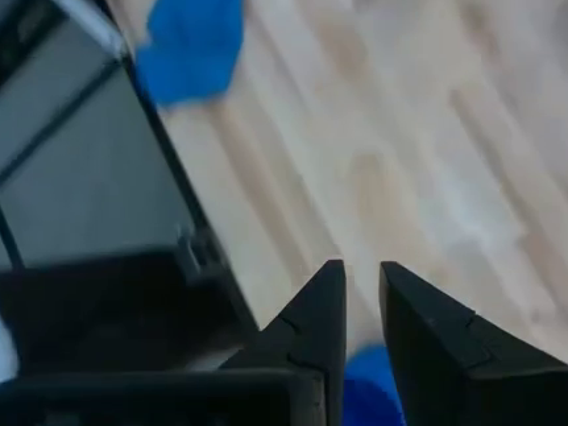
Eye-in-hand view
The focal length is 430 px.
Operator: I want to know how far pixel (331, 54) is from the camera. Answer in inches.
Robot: 18.3 inches
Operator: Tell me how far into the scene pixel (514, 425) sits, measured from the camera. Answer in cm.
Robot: 4.6 centimetres
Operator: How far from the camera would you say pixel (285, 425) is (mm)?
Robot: 36 millimetres
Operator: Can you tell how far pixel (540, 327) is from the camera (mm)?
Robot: 376 millimetres
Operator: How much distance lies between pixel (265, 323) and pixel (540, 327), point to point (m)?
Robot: 0.301 metres
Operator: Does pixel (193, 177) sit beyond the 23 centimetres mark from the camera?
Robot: yes
